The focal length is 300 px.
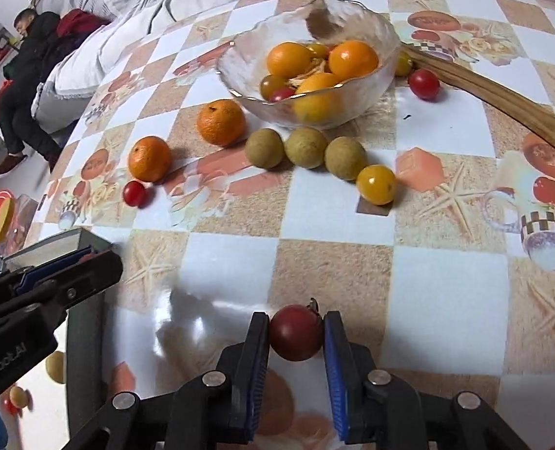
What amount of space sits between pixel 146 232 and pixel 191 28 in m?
0.319

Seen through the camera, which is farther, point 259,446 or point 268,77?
point 268,77

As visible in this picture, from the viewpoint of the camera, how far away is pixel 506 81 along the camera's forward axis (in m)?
0.164

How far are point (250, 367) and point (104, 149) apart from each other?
326mm

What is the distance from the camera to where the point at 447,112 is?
0.171 meters

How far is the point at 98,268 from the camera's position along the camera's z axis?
137 millimetres

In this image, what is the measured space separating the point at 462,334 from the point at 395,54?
0.161 metres

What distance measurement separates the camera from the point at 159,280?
195 millimetres

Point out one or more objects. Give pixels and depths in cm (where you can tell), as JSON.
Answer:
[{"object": "red tomato", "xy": [424, 83], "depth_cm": 17.0}, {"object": "long wooden stick", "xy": [545, 129]}]

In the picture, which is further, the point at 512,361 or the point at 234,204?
the point at 234,204

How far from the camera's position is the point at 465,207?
14.4cm

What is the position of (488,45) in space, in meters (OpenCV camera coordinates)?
(0.184, -0.167, 0.182)

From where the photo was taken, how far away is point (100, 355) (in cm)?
19.0

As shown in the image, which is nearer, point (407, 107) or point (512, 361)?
point (512, 361)

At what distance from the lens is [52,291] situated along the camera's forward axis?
0.102 metres

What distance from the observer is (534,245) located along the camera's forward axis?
120 millimetres

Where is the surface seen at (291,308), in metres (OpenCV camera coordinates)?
(0.005, 0.033, 0.114)

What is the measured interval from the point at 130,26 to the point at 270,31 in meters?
0.983
